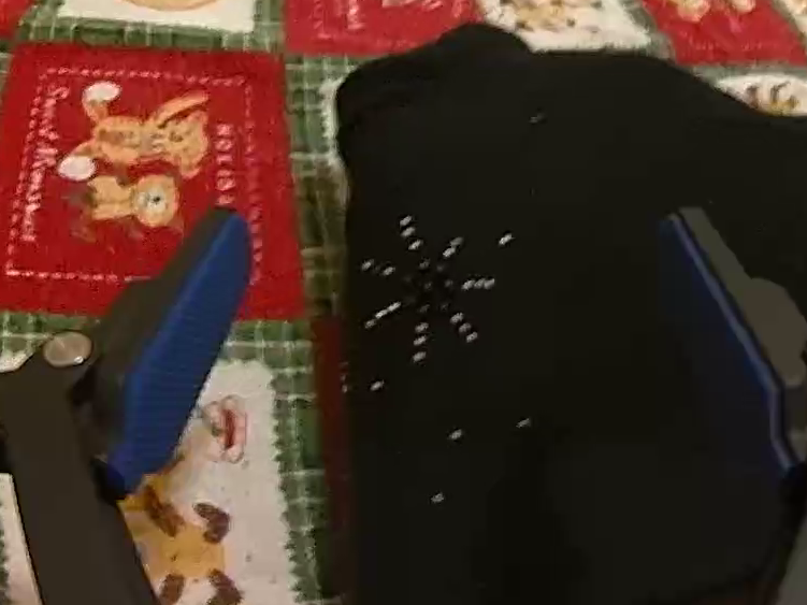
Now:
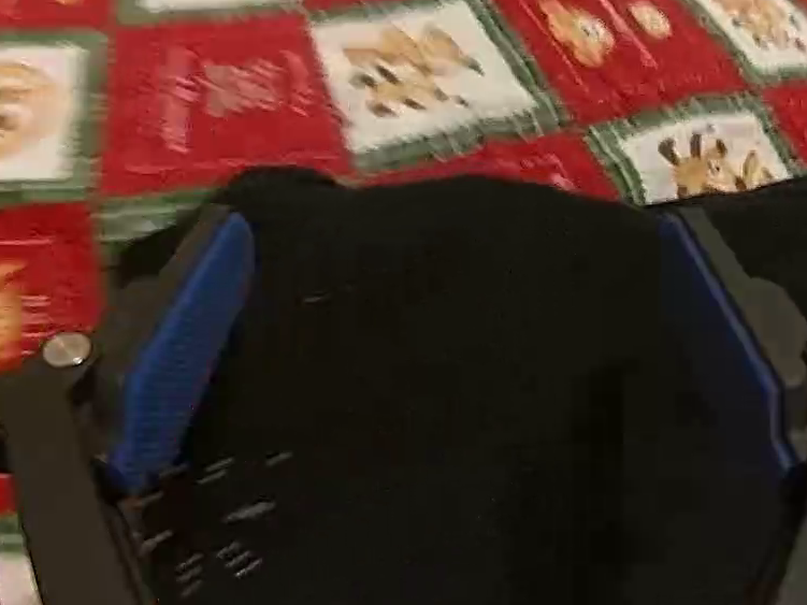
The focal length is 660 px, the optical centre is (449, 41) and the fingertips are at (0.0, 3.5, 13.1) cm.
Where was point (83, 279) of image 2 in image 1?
[272, 118]
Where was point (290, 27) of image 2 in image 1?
out of view
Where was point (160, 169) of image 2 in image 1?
[337, 38]
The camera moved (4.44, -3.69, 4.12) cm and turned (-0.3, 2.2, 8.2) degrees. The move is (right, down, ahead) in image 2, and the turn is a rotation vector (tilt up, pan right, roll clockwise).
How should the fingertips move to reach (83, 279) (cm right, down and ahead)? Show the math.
Same point in image 1: (272, 118)
Lens distortion: too large to triangulate
Depth ≈ 15.9 cm
Right of the camera ≈ -10.5 cm
Down from the camera ≈ 6.8 cm
Offset = (right, down, depth) - fingertips = (-10.5, 6.8, 15.9) - (0.0, 3.5, 13.1) = (-10.5, 3.3, 2.8) cm
Would the fingertips close on that exact spot? no
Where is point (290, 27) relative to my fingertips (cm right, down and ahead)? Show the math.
Same point in image 1: out of view, so can't triangulate
Depth ≈ 27.1 cm
Right of the camera ≈ -6.7 cm
Down from the camera ≈ -0.6 cm
Offset = (right, down, depth) - fingertips = (-6.7, -0.6, 27.1) - (0.0, 3.5, 13.1) = (-6.7, -4.1, 14.0) cm
Would the fingertips close on that exact spot? no
